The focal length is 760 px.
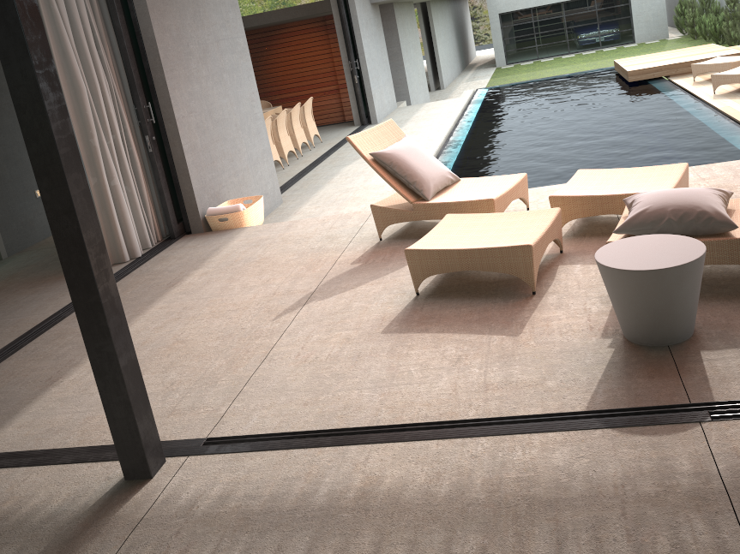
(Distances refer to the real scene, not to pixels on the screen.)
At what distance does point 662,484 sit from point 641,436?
28 centimetres

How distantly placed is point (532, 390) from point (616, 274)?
0.62 m

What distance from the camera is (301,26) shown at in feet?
62.0

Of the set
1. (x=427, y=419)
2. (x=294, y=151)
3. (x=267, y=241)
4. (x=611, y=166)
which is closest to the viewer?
(x=427, y=419)

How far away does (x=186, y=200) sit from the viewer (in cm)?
714

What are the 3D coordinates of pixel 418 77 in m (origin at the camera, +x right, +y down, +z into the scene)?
(1.31, -5.44, 20.21)

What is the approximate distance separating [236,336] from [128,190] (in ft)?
9.35

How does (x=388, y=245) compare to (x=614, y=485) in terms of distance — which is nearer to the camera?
(x=614, y=485)

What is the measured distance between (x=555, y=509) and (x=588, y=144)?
743 cm

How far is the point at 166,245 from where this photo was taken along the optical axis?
691 centimetres

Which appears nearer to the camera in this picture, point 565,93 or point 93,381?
point 93,381

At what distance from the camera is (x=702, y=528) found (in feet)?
7.39

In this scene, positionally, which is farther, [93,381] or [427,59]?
[427,59]

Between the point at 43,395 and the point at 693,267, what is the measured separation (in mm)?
3364

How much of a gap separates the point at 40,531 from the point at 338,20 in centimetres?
1279

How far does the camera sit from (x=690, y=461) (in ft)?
8.36

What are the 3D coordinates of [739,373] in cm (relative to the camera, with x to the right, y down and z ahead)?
(146, 38, 302)

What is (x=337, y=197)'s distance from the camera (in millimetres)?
9011

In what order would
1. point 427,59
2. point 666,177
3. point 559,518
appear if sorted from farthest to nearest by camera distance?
point 427,59 → point 666,177 → point 559,518

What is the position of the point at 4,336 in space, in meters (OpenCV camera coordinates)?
(-2.47, 0.40, 5.27)

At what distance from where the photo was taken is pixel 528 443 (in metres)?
2.83

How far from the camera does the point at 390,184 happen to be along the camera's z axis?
5550 mm

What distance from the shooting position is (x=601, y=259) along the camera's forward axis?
3.38m
